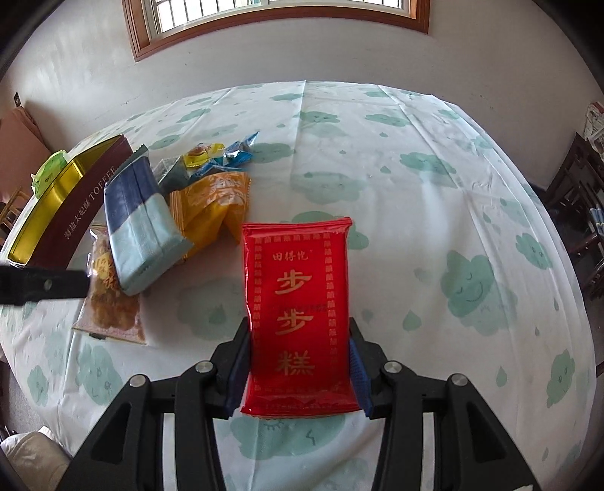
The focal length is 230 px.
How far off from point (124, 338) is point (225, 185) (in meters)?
0.127

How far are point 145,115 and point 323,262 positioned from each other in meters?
0.661

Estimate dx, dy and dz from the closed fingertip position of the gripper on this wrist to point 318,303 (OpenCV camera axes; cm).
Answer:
(0.9, -1.7, -2.3)

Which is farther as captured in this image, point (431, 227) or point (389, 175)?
point (389, 175)

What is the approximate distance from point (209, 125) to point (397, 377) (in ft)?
1.240

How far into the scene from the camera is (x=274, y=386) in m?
0.097

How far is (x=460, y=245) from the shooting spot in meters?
0.152

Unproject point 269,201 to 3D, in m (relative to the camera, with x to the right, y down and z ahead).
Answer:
(-0.023, -0.049, 0.186)

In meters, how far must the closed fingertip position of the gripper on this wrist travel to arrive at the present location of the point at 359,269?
0.053

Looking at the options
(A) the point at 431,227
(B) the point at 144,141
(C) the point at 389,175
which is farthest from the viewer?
(B) the point at 144,141

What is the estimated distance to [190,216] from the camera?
0.145 meters

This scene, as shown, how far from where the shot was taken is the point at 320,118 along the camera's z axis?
0.280 m

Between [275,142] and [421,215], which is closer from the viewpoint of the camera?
[421,215]

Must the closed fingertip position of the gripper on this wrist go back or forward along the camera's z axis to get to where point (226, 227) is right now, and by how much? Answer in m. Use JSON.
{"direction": "forward", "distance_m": 0.043}

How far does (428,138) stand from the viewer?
0.249 metres

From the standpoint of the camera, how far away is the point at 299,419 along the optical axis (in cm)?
10.0

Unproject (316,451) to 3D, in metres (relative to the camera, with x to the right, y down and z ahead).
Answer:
(0.010, 0.097, 0.089)

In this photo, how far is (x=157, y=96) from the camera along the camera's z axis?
91.5 centimetres

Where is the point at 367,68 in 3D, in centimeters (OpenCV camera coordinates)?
(33.5, -91.9, 78.8)

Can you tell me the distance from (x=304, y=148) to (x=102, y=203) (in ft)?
0.878

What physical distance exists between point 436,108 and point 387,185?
0.353 metres

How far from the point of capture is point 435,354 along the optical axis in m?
0.112

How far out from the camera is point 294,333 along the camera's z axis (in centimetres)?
10.3

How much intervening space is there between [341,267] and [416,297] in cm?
6.1

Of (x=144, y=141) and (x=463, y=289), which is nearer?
(x=463, y=289)

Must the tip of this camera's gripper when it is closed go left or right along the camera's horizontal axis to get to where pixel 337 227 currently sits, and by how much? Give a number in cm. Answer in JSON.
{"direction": "right", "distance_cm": 2.0}

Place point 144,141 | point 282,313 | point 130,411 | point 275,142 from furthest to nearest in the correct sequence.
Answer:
point 144,141, point 275,142, point 282,313, point 130,411
